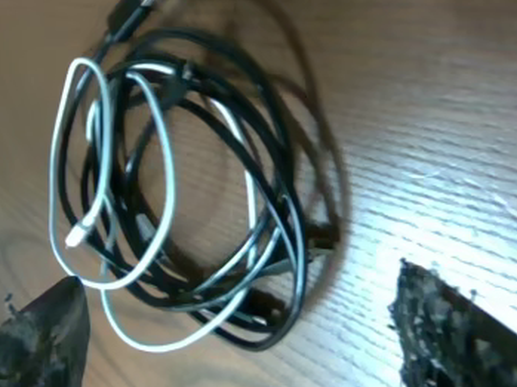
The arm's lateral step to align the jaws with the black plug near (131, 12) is 4.9 centimetres to the left.
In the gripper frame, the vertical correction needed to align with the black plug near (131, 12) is 3.5 centimetres up.
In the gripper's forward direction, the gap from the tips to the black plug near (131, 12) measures 16.7 centimetres.
